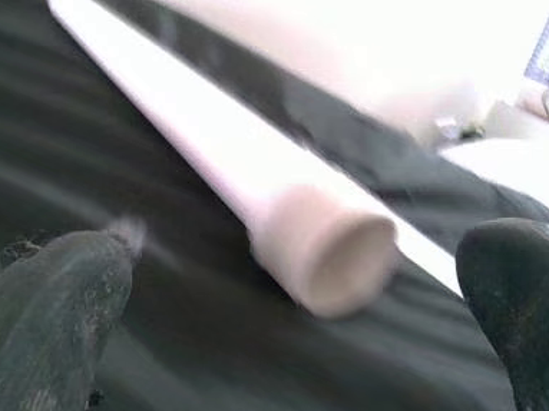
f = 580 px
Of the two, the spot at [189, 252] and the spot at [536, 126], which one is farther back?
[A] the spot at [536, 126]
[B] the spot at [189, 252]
[A]
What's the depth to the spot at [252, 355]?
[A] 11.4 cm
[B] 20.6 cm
[B]
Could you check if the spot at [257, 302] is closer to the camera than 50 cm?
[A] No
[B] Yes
[B]
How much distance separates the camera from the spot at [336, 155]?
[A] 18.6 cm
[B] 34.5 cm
[B]
